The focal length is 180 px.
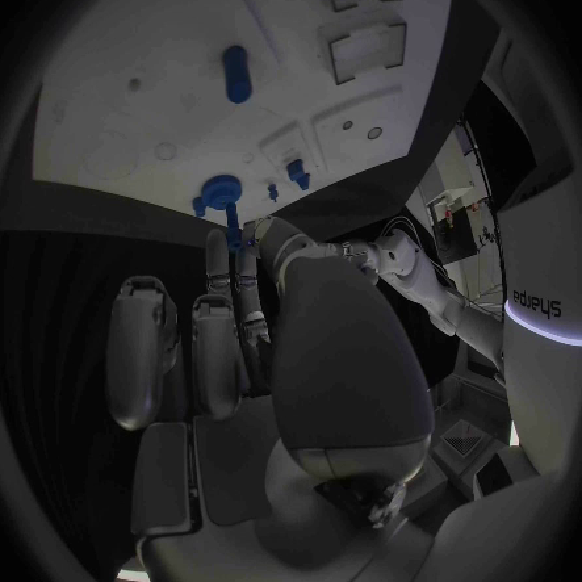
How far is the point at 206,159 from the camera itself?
0.173 metres

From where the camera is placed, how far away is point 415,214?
52.04 inches

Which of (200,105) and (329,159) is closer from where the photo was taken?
(200,105)

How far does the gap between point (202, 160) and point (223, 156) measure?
0.026 metres

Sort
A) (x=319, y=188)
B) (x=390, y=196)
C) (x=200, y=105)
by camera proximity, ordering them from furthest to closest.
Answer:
(x=390, y=196) → (x=319, y=188) → (x=200, y=105)

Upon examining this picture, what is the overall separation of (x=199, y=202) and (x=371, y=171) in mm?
317

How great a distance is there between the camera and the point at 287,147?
19.1 cm

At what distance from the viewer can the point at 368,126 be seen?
177mm

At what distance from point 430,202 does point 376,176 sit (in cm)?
150.5

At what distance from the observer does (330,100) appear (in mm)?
144

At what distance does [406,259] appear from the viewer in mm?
347

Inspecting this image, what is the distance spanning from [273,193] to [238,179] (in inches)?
2.20

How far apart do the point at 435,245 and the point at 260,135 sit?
5.706 ft

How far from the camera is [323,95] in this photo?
0.450 ft

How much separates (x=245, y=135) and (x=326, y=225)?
1.389ft

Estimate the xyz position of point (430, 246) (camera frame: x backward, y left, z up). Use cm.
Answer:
(-123.1, -120.3, 30.3)

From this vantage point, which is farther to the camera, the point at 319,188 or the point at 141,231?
the point at 319,188

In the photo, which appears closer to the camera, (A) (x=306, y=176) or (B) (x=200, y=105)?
(B) (x=200, y=105)

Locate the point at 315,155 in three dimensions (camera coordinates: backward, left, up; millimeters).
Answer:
(-227, -38, 158)

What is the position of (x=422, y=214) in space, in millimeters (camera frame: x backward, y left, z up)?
(-1311, -1216, 556)

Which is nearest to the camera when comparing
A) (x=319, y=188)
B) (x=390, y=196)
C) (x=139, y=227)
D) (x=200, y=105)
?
(x=200, y=105)

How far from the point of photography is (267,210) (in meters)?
0.346

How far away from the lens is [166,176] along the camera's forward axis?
0.165 metres
